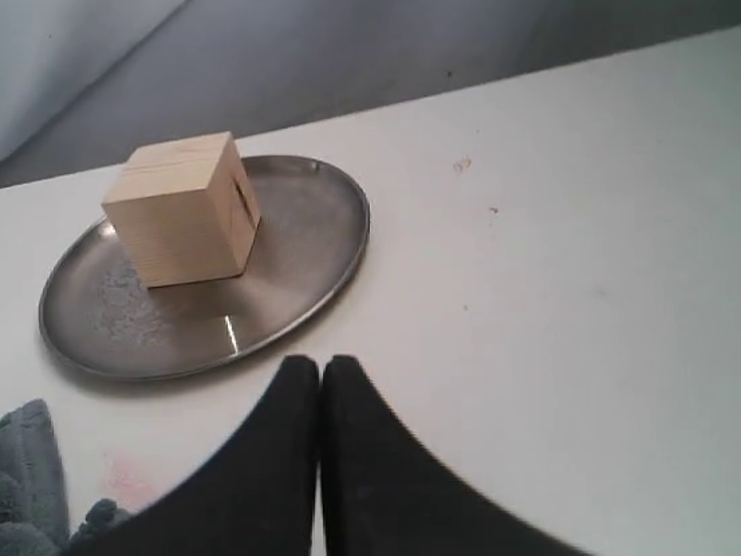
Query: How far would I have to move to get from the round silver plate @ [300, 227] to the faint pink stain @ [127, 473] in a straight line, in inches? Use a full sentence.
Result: As the crow flies, the round silver plate @ [300, 227] to the faint pink stain @ [127, 473] is 8.8 inches.
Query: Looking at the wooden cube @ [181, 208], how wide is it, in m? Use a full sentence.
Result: The real-world width of the wooden cube @ [181, 208] is close to 0.115 meters.
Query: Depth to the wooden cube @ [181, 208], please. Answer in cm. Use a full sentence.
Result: The range from the camera to the wooden cube @ [181, 208] is 45.2 centimeters.
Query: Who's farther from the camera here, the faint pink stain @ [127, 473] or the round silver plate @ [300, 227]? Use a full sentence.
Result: Looking at the faint pink stain @ [127, 473] and the round silver plate @ [300, 227], the one further back is the round silver plate.
